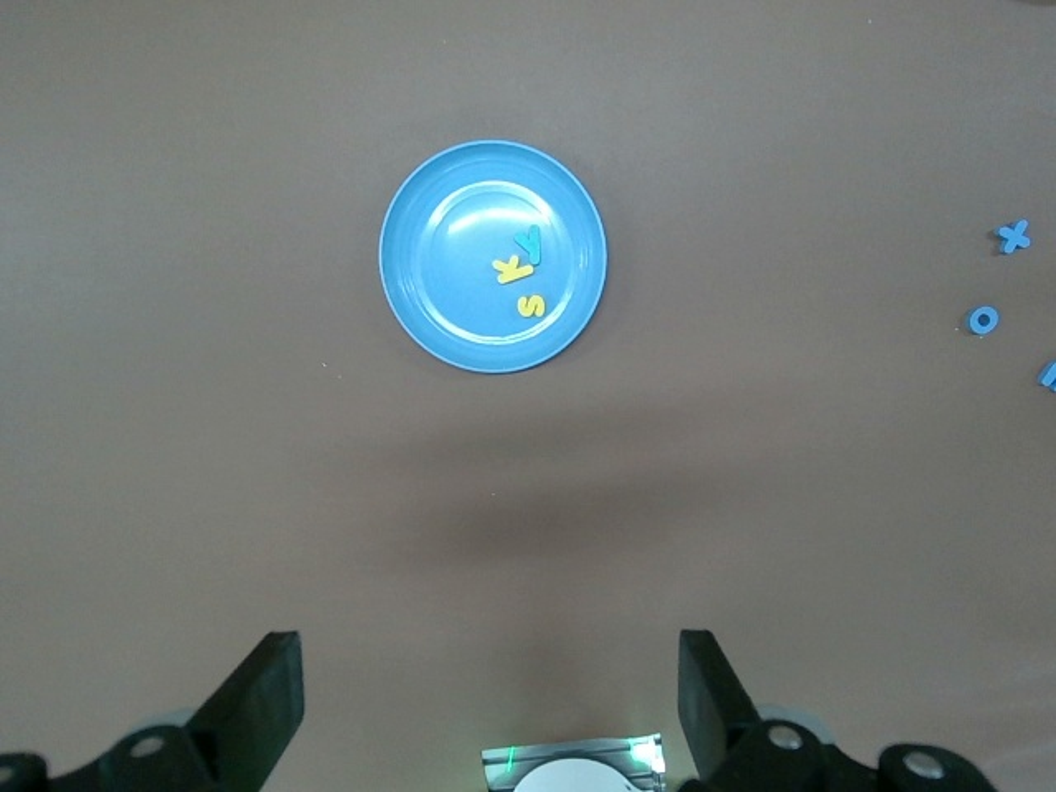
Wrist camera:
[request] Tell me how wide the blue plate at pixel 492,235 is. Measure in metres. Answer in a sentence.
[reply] Width-wise, the blue plate at pixel 492,235 comes in at 0.196 metres.
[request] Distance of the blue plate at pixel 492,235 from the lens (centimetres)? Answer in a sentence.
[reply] Looking through the camera, the blue plate at pixel 492,235 is about 56.5 centimetres away.
